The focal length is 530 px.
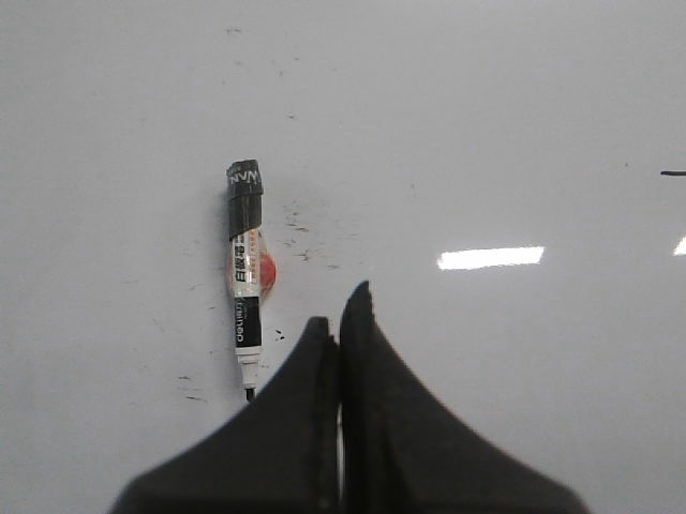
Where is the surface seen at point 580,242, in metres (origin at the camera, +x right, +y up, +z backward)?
(0.149, -0.004, -0.334)

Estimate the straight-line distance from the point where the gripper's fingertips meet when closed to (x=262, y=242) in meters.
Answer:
0.211

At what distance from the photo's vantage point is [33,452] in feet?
1.030

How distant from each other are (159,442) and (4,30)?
28.6cm

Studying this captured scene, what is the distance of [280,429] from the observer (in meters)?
0.068

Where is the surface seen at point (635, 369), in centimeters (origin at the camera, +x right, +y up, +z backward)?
(17.4, -8.0, -31.8)

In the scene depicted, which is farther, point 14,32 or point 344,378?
point 14,32

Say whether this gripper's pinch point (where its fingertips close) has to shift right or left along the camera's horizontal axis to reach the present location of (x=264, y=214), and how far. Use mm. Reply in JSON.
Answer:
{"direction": "left", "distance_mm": 50}

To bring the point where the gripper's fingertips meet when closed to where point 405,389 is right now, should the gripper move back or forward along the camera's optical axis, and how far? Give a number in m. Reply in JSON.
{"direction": "back", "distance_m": 0.035}

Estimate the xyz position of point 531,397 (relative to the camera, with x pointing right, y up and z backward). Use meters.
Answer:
(0.112, -0.097, -0.317)

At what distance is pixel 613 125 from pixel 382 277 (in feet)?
0.592

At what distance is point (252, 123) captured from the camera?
344mm

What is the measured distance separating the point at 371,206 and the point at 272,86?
0.103 metres

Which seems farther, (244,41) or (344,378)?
(244,41)

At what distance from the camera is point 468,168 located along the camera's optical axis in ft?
1.120

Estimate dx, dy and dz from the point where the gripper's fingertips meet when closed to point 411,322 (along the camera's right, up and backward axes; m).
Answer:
(0.042, -0.021, -0.210)

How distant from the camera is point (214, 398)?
0.321m

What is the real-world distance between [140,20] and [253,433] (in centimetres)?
35.4

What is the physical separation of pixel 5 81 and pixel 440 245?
30.1 centimetres

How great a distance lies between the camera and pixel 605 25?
355 millimetres

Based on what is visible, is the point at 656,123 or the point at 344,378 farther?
the point at 656,123

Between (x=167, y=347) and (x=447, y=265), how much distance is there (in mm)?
180

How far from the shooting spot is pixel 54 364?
322 mm

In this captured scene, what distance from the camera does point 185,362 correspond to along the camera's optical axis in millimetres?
324

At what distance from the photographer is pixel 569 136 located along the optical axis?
345mm
